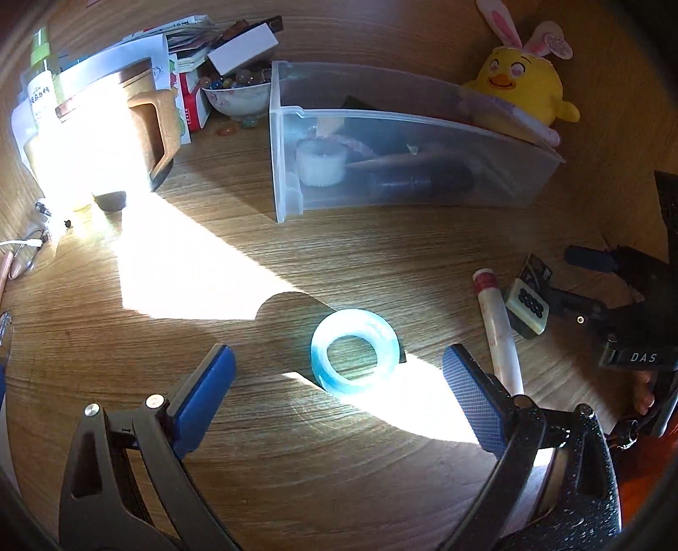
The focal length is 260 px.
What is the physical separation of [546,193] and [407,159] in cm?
26.4

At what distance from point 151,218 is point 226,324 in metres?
0.117

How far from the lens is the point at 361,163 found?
0.147 metres

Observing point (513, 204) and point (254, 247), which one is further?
point (513, 204)

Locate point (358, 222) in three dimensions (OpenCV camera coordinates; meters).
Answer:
(0.013, -0.036, 0.176)

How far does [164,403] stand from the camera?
6.1 cm

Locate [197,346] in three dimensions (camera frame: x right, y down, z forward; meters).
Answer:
(-0.073, 0.037, 0.116)

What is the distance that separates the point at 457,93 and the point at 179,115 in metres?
0.324

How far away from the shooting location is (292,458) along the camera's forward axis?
93 mm

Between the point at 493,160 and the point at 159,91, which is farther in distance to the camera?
the point at 493,160

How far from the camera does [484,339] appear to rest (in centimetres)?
13.5

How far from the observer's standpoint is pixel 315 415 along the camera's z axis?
0.347 ft

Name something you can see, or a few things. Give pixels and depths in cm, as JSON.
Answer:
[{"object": "mahjong tile", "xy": [528, 305], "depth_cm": 13.2}, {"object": "brown mug", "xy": [140, 126], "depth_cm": 12.6}, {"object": "blue tape roll", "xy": [354, 350], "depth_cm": 12.6}]

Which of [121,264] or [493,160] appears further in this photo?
[493,160]

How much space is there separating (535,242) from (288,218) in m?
0.219

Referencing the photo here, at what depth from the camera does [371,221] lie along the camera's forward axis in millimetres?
178

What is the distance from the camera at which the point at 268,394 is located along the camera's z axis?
0.356 ft

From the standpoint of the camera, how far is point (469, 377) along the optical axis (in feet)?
0.268
